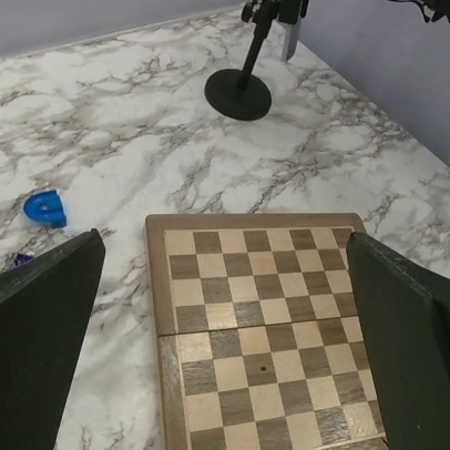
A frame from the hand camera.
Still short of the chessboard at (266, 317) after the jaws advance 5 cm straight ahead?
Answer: Yes
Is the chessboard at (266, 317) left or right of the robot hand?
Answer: Pretty sure it's right.
